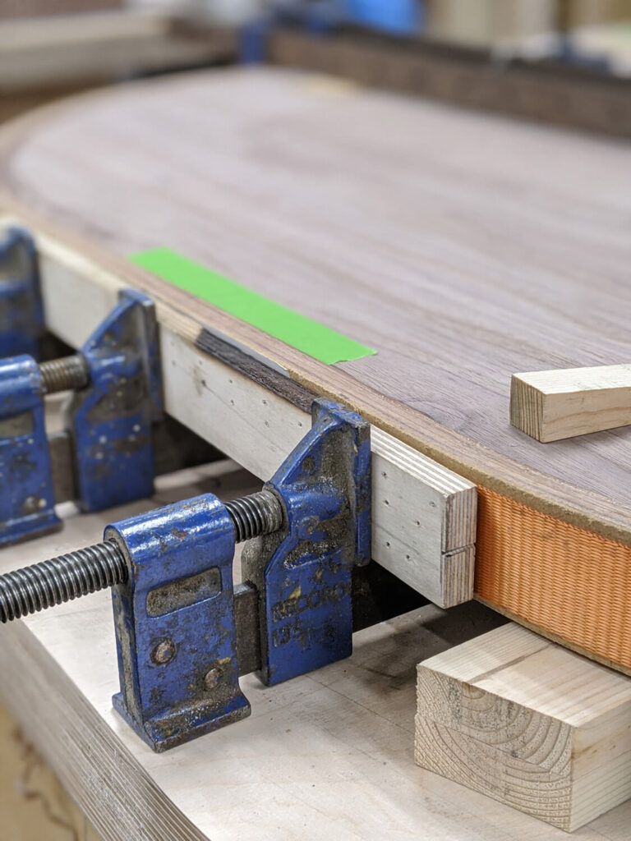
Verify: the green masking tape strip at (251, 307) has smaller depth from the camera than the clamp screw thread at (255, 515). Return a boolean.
False

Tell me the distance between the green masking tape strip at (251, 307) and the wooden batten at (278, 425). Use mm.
Estimated: 133 millimeters.

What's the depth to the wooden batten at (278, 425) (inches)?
Somewhere near 39.5 inches.

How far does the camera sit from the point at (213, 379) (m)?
It's 1.053 meters away.

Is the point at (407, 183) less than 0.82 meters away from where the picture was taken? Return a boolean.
False

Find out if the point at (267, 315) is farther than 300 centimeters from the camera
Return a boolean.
False

